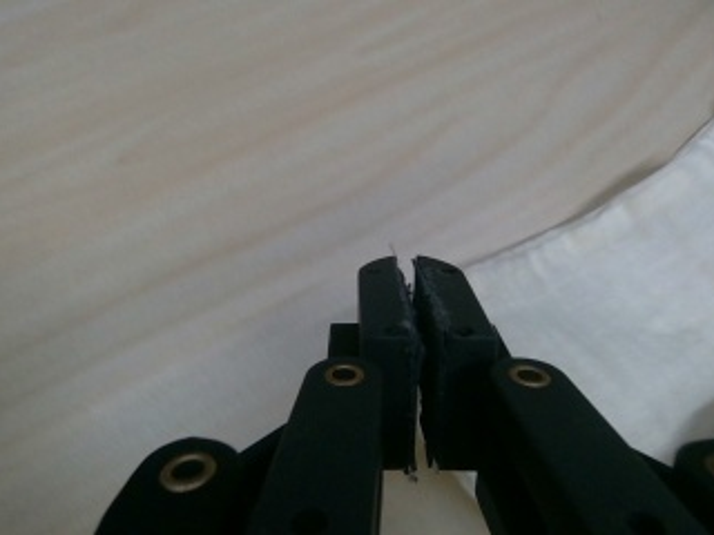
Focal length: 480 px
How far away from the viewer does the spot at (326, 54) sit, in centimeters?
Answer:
The z-distance from the camera to the spot at (326, 54) is 19 cm.
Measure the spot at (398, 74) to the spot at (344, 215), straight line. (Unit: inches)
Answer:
Taking depth into account, the spot at (398, 74) and the spot at (344, 215) are 3 in apart.
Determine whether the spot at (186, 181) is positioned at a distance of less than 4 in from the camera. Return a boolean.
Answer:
false
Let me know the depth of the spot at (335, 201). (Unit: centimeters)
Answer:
In this image, the depth of the spot at (335, 201) is roughly 16 cm.
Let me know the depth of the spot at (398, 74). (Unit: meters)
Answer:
The spot at (398, 74) appears at a camera distance of 0.19 m.
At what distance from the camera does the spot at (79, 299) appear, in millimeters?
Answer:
The distance between the lens and the spot at (79, 299) is 142 mm.
